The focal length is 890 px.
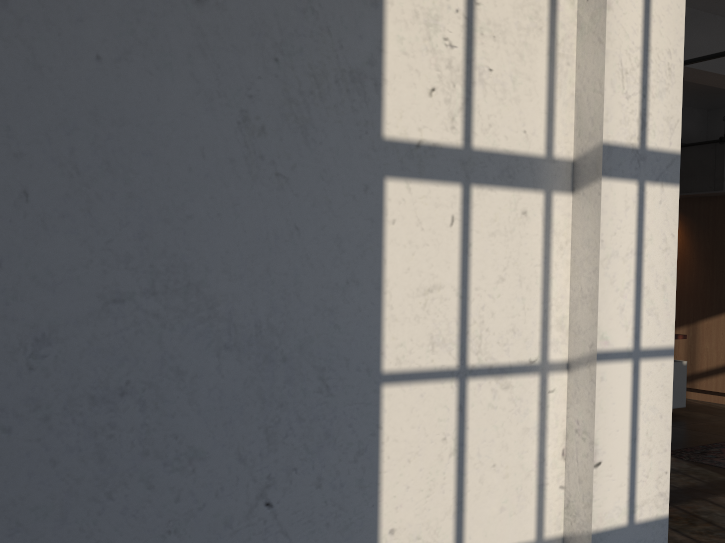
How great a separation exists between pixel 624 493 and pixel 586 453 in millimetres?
224

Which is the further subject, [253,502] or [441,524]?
[441,524]

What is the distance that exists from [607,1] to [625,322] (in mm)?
1083

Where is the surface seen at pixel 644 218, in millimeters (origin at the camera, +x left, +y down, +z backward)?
(-990, -186, -3088)

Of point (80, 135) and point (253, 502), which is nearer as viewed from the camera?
point (80, 135)

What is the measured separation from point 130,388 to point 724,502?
216 inches

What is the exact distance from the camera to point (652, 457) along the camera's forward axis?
3.14m

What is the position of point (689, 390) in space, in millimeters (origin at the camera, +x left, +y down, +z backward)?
(-4433, 1612, -11795)

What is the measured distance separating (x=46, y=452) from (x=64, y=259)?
1.54ft

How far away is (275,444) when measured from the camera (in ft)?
8.16

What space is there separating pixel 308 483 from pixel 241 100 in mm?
1092

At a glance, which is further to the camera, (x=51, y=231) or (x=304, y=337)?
(x=304, y=337)

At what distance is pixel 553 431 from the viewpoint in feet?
10.0

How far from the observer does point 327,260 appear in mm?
2568

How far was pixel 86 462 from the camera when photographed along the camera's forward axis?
221cm

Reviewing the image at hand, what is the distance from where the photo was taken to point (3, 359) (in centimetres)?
211

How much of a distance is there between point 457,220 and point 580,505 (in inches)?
43.2

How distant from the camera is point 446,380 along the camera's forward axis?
280 cm

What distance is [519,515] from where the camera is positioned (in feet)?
9.77

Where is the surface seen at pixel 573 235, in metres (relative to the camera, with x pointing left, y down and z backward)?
(-0.74, -0.13, -3.08)

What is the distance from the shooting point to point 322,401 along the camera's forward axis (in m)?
2.57

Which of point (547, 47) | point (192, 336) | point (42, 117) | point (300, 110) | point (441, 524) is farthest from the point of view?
point (547, 47)

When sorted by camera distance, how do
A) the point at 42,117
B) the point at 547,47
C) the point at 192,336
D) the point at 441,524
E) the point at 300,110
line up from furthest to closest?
the point at 547,47 > the point at 441,524 > the point at 300,110 > the point at 192,336 > the point at 42,117
